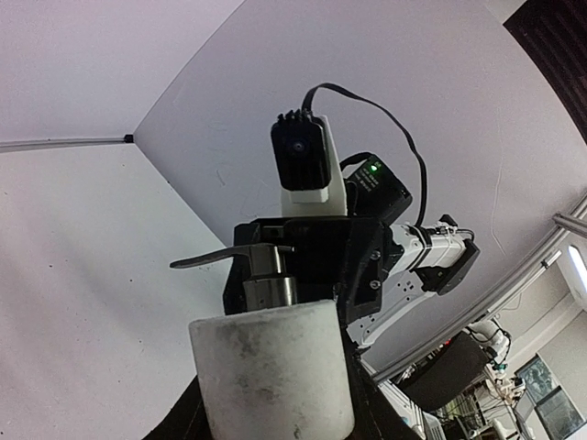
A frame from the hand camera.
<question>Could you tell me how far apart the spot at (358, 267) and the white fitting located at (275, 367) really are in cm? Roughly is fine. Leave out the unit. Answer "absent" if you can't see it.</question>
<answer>13</answer>
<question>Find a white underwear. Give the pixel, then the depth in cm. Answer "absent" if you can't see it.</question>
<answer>absent</answer>
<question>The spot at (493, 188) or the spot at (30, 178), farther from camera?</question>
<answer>spot at (493, 188)</answer>
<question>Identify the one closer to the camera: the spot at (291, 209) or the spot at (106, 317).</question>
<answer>spot at (291, 209)</answer>
